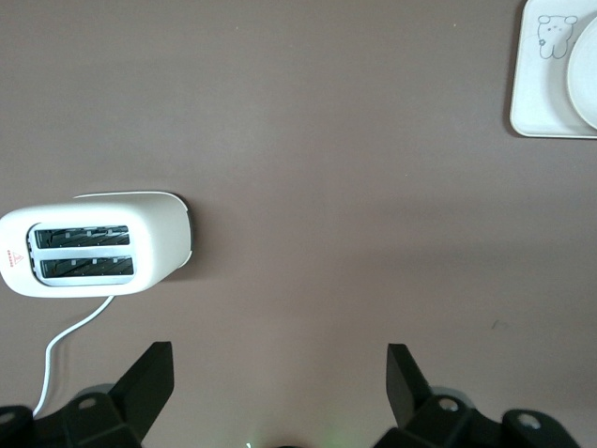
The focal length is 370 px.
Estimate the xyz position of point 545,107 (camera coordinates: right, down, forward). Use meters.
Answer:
(0.402, -0.189, 0.583)

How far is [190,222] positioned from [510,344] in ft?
2.03

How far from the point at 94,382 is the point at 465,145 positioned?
0.81 m

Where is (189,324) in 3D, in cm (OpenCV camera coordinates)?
(-20.2, 18.5, 66.9)

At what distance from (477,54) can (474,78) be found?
0.04 metres

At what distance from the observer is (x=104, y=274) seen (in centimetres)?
53.7

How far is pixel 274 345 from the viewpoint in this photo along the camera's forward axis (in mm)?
670

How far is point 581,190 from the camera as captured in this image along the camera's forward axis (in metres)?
0.61

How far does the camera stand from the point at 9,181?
63.5cm

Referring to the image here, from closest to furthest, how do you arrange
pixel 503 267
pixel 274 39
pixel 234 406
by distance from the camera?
pixel 274 39 < pixel 503 267 < pixel 234 406

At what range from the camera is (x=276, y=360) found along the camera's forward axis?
675mm

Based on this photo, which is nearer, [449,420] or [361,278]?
[449,420]

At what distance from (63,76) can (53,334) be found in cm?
46.4

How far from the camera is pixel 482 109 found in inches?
23.25

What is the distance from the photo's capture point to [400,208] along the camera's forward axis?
622 millimetres

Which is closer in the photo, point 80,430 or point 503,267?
point 80,430

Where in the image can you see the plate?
(589, 74)

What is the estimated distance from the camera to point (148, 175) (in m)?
0.62
